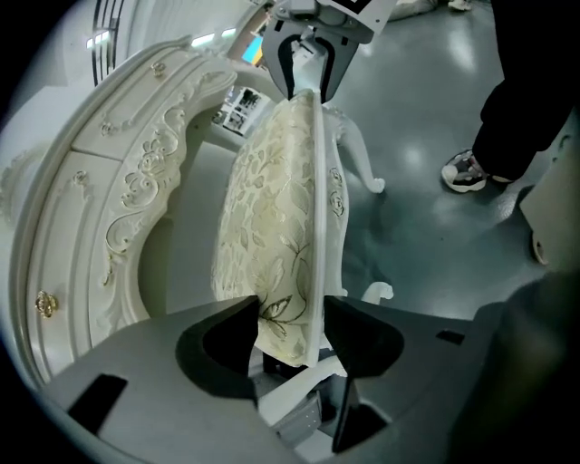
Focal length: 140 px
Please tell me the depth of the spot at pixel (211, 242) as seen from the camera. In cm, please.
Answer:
54.2 centimetres.
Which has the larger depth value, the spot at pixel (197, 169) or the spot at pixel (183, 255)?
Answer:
The spot at pixel (197, 169).
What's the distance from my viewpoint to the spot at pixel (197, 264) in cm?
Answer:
48.3 centimetres.
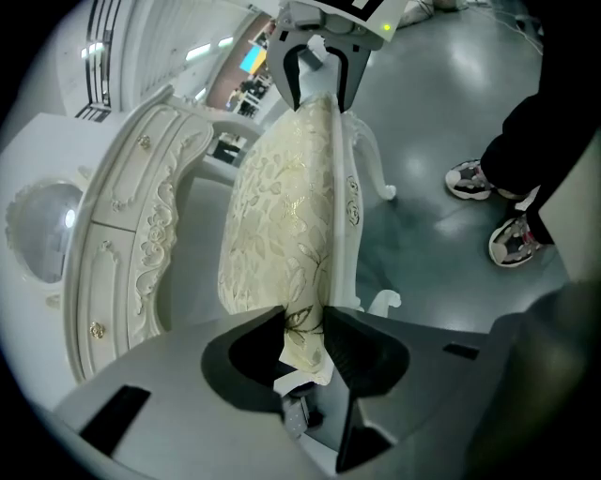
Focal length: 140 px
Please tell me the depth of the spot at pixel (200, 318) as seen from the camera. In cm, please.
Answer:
53.9 centimetres.
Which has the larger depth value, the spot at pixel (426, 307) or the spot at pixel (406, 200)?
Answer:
The spot at pixel (406, 200).
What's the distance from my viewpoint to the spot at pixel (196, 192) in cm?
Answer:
63.7 centimetres.
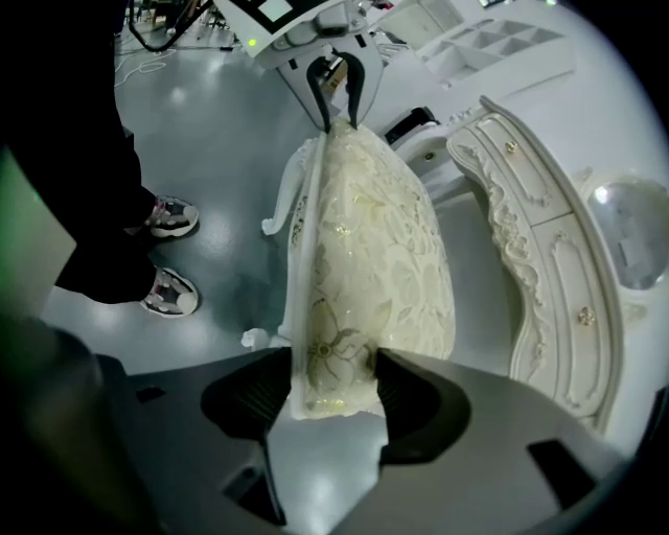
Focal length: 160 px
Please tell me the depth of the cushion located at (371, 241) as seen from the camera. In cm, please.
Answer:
10.5 centimetres.
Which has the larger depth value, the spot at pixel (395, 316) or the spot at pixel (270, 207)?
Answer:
The spot at pixel (270, 207).
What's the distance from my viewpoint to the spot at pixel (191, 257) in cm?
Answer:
37.6 centimetres.
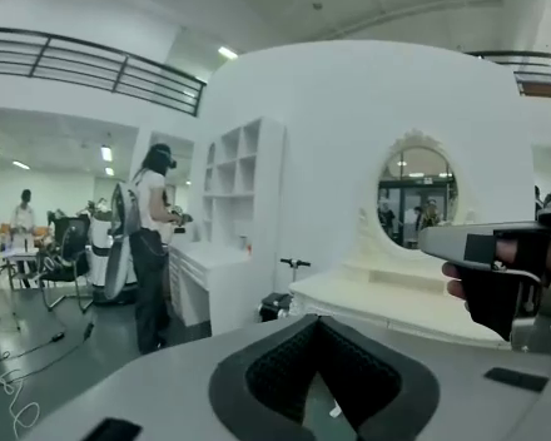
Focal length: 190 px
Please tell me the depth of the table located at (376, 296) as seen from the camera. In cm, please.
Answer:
77.0 centimetres.
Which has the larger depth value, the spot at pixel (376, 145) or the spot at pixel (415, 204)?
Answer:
The spot at pixel (376, 145).
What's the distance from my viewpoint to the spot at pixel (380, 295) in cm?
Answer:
77.5 centimetres.
